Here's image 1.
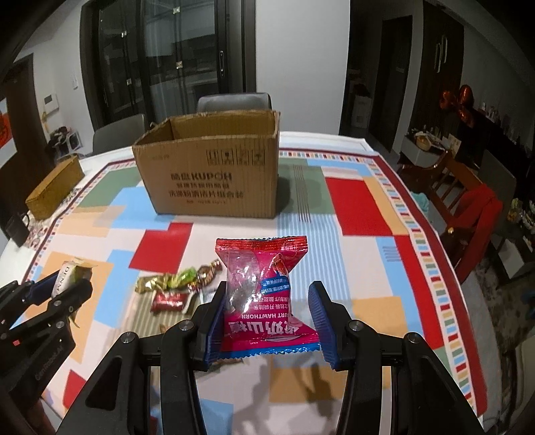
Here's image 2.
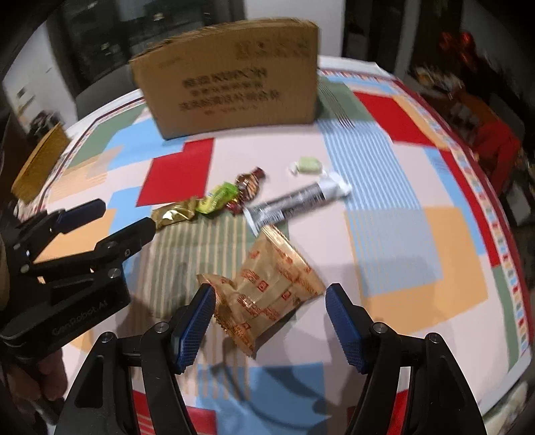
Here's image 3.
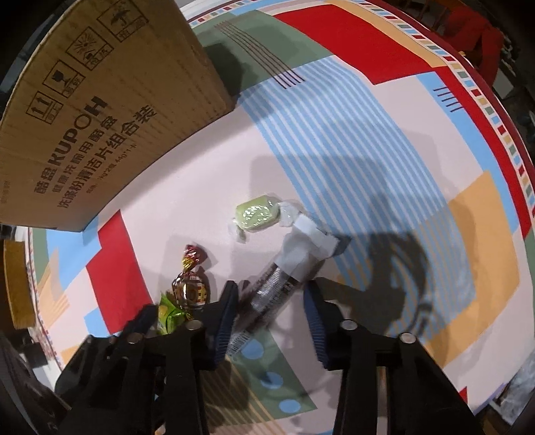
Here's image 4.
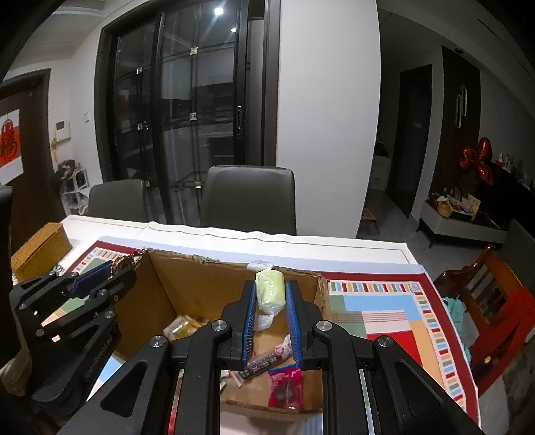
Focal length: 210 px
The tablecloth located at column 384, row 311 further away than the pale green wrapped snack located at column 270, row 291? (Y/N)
Y
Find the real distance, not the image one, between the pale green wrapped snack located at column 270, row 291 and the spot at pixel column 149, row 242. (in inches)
approximately 20.4 inches
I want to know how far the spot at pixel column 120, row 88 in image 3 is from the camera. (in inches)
approximately 2.8 inches
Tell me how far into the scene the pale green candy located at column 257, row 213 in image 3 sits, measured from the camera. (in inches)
approximately 4.9 inches
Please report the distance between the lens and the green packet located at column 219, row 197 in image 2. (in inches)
approximately 7.4 inches
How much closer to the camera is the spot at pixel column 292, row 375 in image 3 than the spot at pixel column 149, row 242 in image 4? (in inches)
15.2 inches
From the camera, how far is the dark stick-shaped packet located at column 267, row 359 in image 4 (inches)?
approximately 9.3 inches
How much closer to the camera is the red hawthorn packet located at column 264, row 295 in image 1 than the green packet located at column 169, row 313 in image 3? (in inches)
1.2 inches
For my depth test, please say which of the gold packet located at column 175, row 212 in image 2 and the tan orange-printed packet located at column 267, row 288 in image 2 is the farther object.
the gold packet
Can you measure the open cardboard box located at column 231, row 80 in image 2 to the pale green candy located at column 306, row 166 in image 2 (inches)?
approximately 5.5 inches
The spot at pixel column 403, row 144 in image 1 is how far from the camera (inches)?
approximately 75.8 inches
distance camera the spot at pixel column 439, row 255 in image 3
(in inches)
approximately 4.3 inches
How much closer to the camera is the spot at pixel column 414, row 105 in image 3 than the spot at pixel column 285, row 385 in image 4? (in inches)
3.0 inches
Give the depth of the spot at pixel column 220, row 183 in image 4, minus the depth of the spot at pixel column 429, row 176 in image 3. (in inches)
26.9 inches
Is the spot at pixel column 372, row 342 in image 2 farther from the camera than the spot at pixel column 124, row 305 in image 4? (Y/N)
N
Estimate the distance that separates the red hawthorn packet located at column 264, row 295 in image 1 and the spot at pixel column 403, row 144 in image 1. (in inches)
approximately 103.8 inches
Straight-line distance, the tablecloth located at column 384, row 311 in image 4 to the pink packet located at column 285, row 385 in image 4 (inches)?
approximately 9.7 inches
